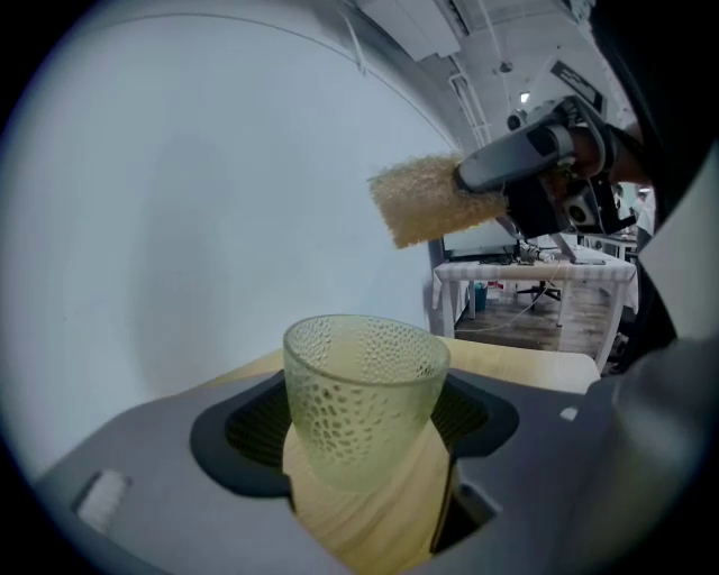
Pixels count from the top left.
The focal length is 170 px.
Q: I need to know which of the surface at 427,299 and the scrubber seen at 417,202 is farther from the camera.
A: the surface at 427,299
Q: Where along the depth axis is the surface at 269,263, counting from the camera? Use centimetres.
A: 39.5 centimetres
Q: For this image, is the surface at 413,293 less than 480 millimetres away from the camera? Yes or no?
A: no
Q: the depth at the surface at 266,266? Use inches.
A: 15.4 inches
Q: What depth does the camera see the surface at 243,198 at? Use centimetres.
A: 33.9 centimetres
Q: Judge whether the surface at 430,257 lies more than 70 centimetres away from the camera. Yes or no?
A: yes
